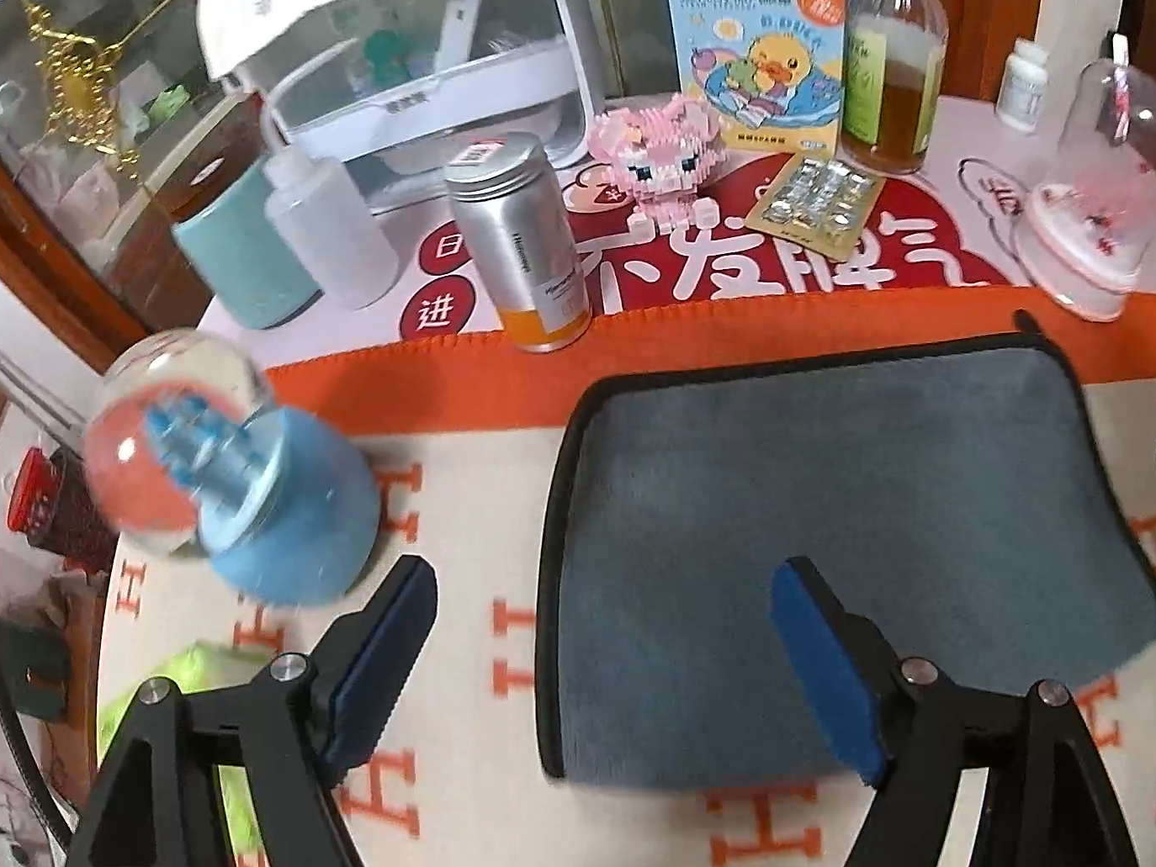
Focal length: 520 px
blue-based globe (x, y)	(232, 473)
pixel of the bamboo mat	No bamboo mat in view
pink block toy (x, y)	(661, 148)
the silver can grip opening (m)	0.050
